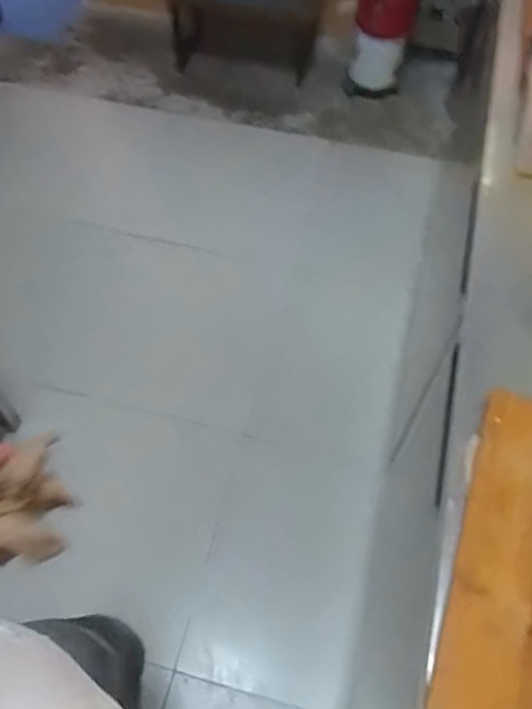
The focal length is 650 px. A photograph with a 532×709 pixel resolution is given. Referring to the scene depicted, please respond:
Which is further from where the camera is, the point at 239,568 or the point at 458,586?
the point at 239,568

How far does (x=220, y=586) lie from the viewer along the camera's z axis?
5.112 ft

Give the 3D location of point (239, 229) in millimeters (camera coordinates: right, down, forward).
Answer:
(-105, -456, 2412)

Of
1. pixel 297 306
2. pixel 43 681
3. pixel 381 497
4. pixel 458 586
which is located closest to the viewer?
pixel 43 681

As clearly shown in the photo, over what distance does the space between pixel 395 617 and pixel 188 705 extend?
1.650 feet

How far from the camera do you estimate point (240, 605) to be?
5.022 ft

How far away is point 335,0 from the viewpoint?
8.564 ft

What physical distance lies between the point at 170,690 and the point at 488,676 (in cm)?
95.4

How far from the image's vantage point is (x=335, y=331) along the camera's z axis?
2315 mm

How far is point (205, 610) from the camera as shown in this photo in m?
1.532

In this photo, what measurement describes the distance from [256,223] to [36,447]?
180.5cm

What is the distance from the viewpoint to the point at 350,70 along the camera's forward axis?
2.686m

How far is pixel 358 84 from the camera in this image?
2.722 meters

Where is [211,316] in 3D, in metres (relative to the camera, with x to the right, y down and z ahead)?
(-0.216, -0.140, 2.498)

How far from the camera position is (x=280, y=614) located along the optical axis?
150.1 centimetres

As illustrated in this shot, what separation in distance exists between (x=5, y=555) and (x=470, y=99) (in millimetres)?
2053

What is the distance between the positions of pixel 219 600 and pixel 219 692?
7.97 inches

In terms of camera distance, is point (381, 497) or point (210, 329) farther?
point (210, 329)

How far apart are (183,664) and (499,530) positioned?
38.32 inches

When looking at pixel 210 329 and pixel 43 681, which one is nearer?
pixel 43 681

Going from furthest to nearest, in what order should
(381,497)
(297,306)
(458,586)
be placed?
(297,306) > (381,497) > (458,586)

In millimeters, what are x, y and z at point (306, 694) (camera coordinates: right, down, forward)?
(87, 761, 1417)

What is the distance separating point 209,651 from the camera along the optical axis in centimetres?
148.0
